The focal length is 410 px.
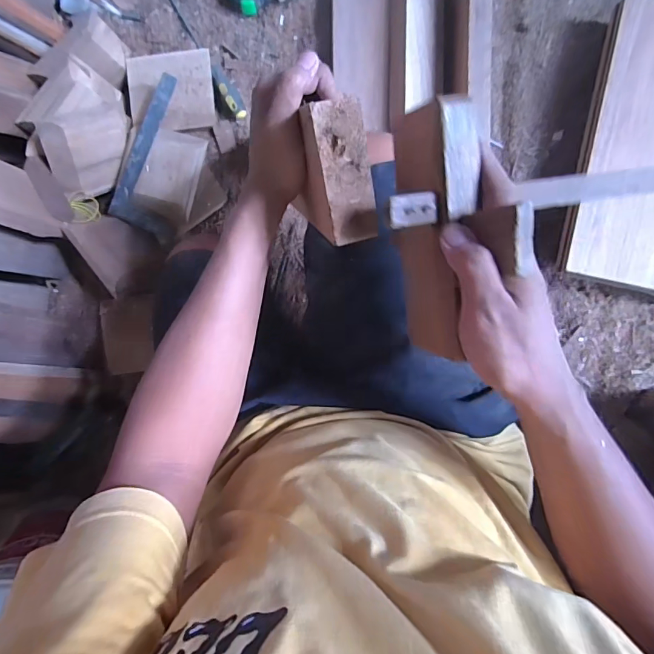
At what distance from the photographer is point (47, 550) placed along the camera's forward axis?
0.276 m

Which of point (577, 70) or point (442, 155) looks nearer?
point (442, 155)

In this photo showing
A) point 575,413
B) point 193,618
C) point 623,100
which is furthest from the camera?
point 623,100

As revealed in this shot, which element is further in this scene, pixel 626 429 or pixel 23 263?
pixel 626 429

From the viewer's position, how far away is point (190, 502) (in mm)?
343

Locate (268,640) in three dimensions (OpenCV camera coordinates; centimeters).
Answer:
(-2.9, 14.6, 20.6)

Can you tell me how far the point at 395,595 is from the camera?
0.244 metres

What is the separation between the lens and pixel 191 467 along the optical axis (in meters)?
0.342

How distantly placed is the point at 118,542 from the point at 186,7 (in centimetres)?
84.1

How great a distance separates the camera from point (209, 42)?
2.250 feet

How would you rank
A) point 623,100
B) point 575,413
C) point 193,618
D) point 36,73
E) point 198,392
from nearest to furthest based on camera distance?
point 193,618 < point 575,413 < point 198,392 < point 36,73 < point 623,100

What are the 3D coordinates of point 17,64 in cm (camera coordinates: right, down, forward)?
(-48.6, -41.3, 57.2)

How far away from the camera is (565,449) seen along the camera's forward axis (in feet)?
0.945

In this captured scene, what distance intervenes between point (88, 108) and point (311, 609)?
2.383 ft

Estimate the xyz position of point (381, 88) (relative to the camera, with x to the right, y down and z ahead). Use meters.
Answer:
(0.091, -0.412, 0.686)

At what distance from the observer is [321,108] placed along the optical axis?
267 mm

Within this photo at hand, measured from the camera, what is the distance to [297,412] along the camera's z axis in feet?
1.450

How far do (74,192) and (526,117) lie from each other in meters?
0.790

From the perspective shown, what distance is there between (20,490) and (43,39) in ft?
2.467

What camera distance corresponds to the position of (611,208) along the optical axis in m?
0.676

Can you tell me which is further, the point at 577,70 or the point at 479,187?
the point at 577,70

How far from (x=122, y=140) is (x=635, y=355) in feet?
3.064

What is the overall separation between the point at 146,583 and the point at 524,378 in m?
0.258
